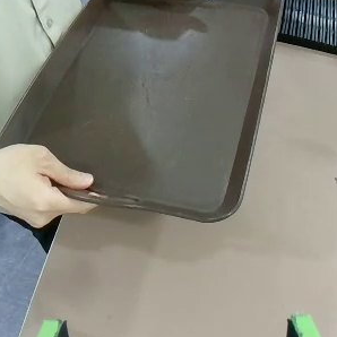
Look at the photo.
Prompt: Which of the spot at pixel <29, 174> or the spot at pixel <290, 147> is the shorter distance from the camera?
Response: the spot at pixel <29, 174>

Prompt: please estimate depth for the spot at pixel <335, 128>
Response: 68.0 centimetres

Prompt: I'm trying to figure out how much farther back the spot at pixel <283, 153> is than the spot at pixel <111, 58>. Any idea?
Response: 9.4 centimetres

